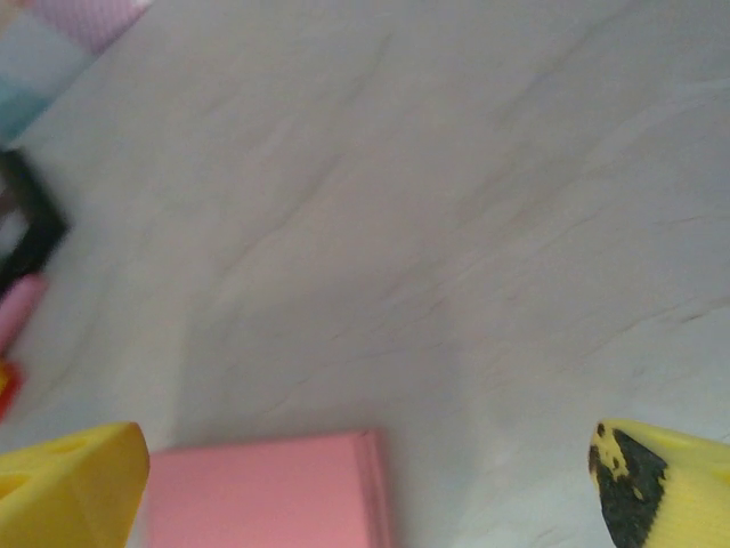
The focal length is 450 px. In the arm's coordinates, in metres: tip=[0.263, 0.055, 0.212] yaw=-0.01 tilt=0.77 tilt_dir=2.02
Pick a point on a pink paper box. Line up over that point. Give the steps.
Pink paper box: at (313, 491)
Spot straight below the gripper: (499, 396)
Gap right in the image: about -0.115 m
Gap up in the image: about -0.058 m
Image right, in the arm's axes = (cos(yaw), sin(yaw)) = (cos(-0.01), sin(-0.01)) = (1.000, -0.010)
Image up, in the arm's axes = (-sin(yaw), cos(yaw)) = (0.010, 1.000)
Move = gap right * image right + gap up * image up = -0.115 * (1.000, -0.010) + (-0.058) * (0.010, 1.000) = (-0.116, -0.057) m
New position = tip + move = (0.263, 0.055) + (-0.116, -0.057) = (0.147, -0.002) m
Length of the move = sqrt((-0.116)^2 + (-0.057)^2) = 0.129 m
Already lined up (within 0.02 m)? 0.129 >= 0.02, so no
